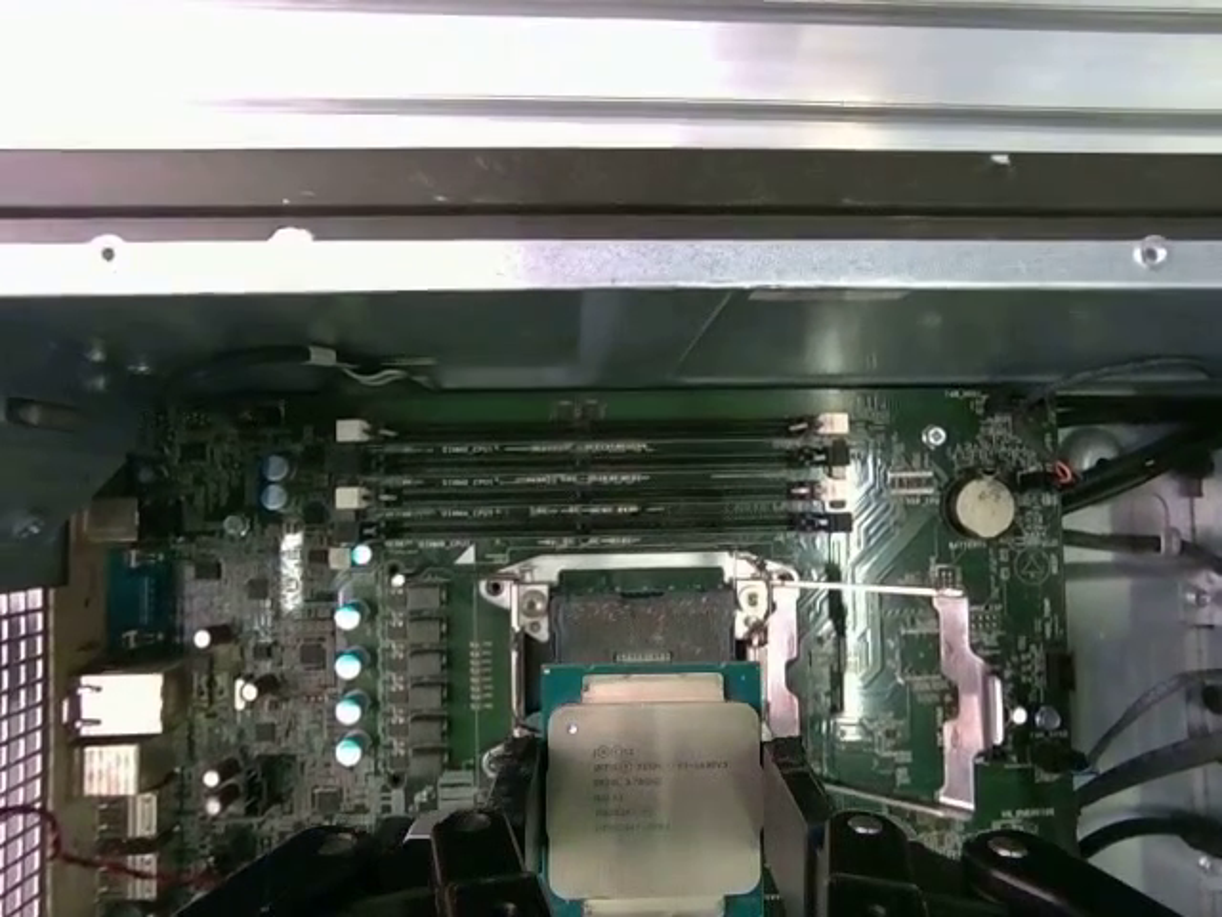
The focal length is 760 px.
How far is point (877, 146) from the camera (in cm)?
27.8
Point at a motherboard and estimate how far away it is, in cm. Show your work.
Location: (363, 577)
Endpoints: (112, 639), (1064, 611)
Span in the image = sqrt((1064 - 112)^2 + (639 - 611)^2) = 952 px
Physical span ≈ 30.4 cm
Depth = focal length * physical span / span in the image = 760 * 30.4 / 952 = 24.3 cm
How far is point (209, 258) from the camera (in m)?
0.096
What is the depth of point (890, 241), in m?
0.099
